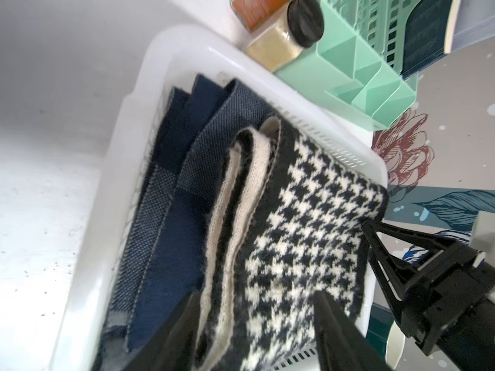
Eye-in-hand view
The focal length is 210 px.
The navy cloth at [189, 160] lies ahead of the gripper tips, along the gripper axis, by 3.4 inches.
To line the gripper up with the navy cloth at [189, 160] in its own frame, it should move 2.1 inches left and 1.2 inches up.
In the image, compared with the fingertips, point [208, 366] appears lower.
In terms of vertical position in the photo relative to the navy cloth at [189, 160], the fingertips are further down.
